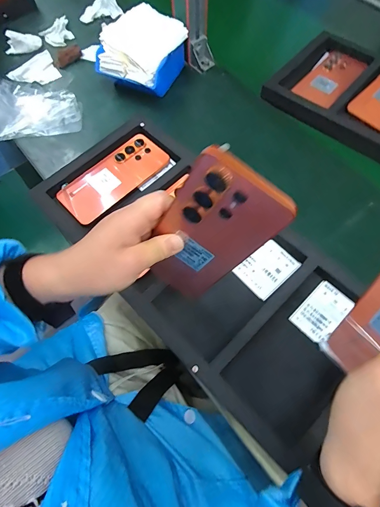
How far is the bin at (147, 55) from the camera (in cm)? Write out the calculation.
Edges: (102, 27), (182, 69)
Real size across the view ≈ 16.2 cm
Size in the image = √((182 − 102)² + (69 − 27)²) = 90 px
Focal length ≈ 300 px
Depth = focal length × real size / size in the image = 300 × 16.2 / 90 = 54.0 cm
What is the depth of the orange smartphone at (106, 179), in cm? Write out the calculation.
Edges: (68, 211), (156, 145)
Real size across the view ≈ 17.3 cm
Size in the image = √((156 − 68)² + (211 − 145)²) = 110 px
Depth = focal length × real size / size in the image = 300 × 17.3 / 110 = 47.2 cm
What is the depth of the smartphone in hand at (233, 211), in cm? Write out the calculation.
Edges: (257, 172), (172, 286)
Real size across the view ≈ 12.3 cm
Size in the image = √((257 − 172)² + (286 − 172)²) = 142 px
Depth = focal length × real size / size in the image = 300 × 12.3 / 142 = 26.0 cm
